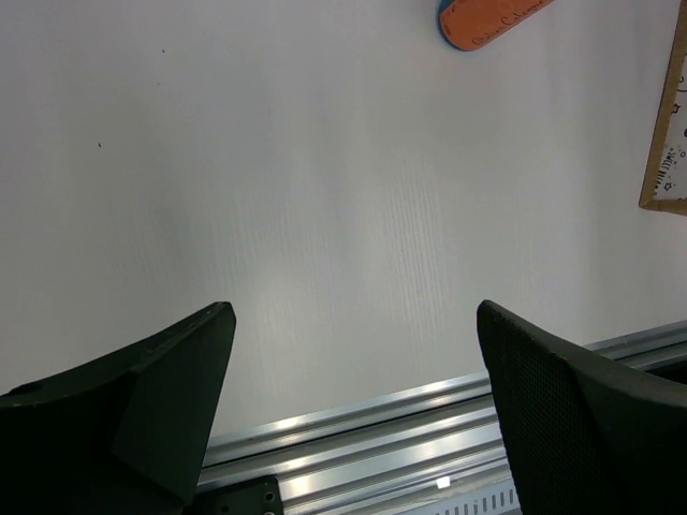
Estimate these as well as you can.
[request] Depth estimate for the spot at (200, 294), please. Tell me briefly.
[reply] Its depth is about 354 mm.
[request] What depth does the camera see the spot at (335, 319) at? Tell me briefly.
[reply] 385 mm.
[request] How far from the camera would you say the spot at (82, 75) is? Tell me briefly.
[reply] About 313 mm.
